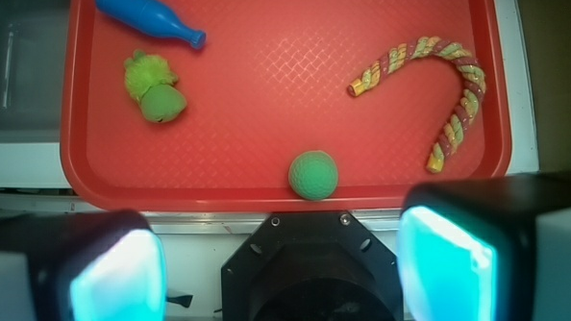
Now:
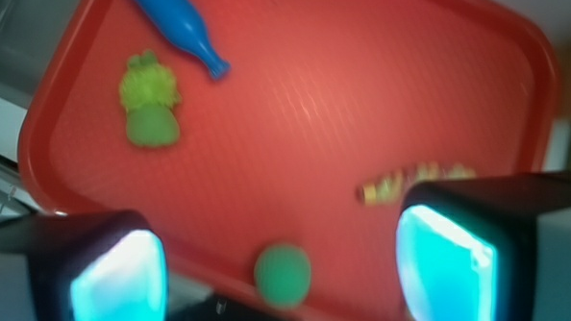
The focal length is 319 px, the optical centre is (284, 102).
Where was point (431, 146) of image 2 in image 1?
[394, 33]
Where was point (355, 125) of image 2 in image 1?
[325, 41]
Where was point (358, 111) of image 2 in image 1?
[322, 29]
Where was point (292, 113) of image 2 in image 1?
[271, 52]
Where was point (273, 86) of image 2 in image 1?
[246, 37]
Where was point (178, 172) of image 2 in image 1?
[198, 134]
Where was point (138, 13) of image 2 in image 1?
[118, 26]
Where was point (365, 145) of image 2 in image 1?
[340, 53]
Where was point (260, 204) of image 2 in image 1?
[275, 132]
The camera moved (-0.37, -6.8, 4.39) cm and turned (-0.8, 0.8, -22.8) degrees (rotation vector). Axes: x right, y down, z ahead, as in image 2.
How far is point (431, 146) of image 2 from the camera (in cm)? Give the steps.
Same point in image 1: (394, 33)
Lens distortion: small
Without the rotation = (394, 33) rotated by (0.8, -0.8, 22.8) degrees = (408, 76)
Disparity in y = 76 - 146 = -70 px
Pixels from centre = 76 - 102 = -26 px
Depth = (focal length * move down - pixels from centre * move ahead) / disparity = (319 * (-6.8) - (-26) * 4.39) / (-70) = (-2169.2 - (-114.14)) / (-70) = -2055.06 / (-70) = 29.4 cm
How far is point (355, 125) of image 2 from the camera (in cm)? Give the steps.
Same point in image 1: (325, 41)
Lens distortion: small
Without the rotation = (325, 41) rotated by (0.8, -0.8, 22.8) degrees = (342, 56)
Disparity in y = 56 - 125 = -69 px
Pixels from centre = 56 - 102 = -46 px
Depth = (focal length * move down - pixels from centre * move ahead) / disparity = (319 * (-6.8) - (-46) * 4.39) / (-69) = (-2169.2 - (-201.94)) / (-69) = -1967.26 / (-69) = 28.5 cm
